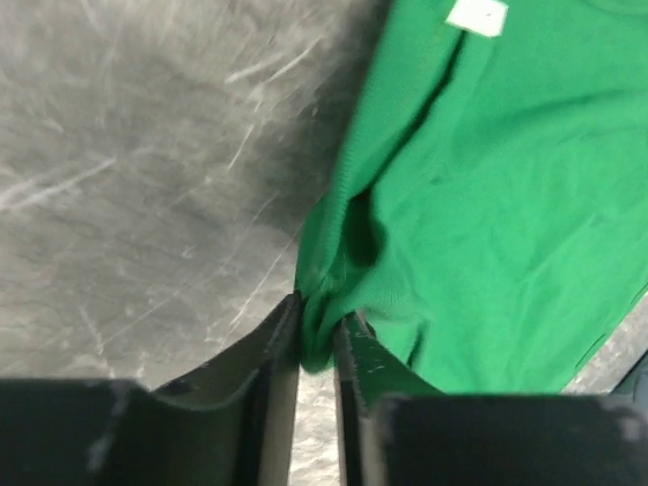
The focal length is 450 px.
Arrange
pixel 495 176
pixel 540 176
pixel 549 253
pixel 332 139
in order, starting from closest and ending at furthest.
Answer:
1. pixel 332 139
2. pixel 495 176
3. pixel 540 176
4. pixel 549 253

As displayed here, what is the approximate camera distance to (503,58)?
0.733 ft

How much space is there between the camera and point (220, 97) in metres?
0.168

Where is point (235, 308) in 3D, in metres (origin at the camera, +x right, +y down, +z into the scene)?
(-0.042, 0.032, 0.219)

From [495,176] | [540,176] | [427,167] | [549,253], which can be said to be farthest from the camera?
[549,253]

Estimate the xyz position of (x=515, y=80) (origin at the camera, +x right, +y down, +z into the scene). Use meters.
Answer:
(0.100, -0.085, 0.234)

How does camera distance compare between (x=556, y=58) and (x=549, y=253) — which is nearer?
(x=556, y=58)

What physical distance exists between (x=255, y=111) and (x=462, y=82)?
0.102 metres

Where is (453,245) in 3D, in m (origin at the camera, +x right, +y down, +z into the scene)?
(0.077, 0.002, 0.270)

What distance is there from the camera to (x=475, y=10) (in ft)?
0.653

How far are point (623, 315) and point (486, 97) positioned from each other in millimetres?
371

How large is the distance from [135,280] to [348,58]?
12.6 centimetres

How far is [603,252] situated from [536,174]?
152 mm

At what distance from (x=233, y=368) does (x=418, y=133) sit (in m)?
0.157

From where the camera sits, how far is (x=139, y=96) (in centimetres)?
15.5

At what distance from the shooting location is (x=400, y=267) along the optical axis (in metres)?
0.229

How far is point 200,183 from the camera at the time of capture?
7.10 inches

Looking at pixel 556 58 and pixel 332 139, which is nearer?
pixel 332 139

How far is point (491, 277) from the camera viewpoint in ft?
1.002

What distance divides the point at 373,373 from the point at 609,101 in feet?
0.894

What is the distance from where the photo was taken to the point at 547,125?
25.2cm

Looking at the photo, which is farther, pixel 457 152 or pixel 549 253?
pixel 549 253

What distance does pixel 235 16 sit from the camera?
0.518 ft
